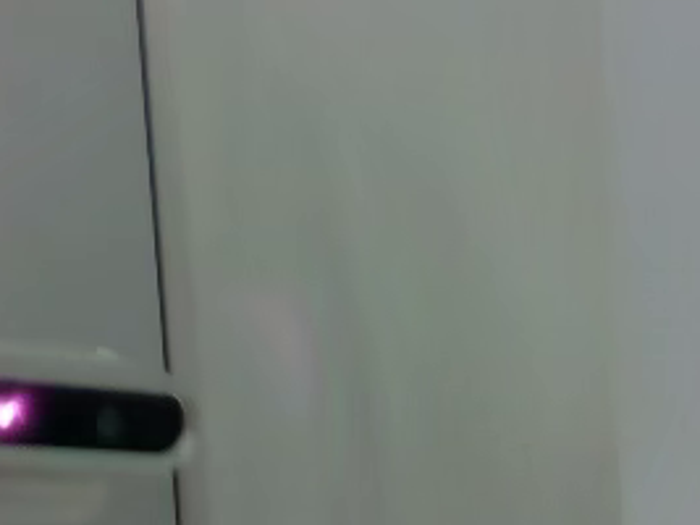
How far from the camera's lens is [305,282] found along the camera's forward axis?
1.428 metres

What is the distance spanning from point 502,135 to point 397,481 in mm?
324

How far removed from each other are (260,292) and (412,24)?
39.8 centimetres

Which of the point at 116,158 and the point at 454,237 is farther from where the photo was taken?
the point at 116,158

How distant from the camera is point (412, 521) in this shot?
1257mm

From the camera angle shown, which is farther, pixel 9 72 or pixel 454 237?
pixel 9 72

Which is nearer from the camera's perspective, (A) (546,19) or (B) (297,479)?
(A) (546,19)

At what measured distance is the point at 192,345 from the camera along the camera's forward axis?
1.707 metres

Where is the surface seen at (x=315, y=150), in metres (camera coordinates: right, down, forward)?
(-0.030, -0.097, 1.389)

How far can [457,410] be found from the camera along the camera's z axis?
118.0 cm

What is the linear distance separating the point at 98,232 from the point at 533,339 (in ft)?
2.616

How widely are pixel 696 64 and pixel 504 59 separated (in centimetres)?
36.7

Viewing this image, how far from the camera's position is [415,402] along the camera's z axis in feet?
4.075

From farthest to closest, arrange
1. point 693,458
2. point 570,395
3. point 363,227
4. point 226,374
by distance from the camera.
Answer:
point 226,374, point 363,227, point 570,395, point 693,458

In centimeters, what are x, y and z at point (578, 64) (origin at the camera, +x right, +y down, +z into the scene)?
(14.4, -12.4, 101.5)

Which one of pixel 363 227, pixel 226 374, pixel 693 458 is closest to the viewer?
pixel 693 458

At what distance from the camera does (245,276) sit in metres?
1.560

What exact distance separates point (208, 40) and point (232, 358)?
1.053 feet

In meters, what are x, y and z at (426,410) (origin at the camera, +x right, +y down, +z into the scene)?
(0.059, 0.115, 1.229)

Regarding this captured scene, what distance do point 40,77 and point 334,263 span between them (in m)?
0.545

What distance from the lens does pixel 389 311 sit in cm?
127.7

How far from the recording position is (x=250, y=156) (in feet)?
5.015

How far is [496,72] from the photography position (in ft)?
3.635
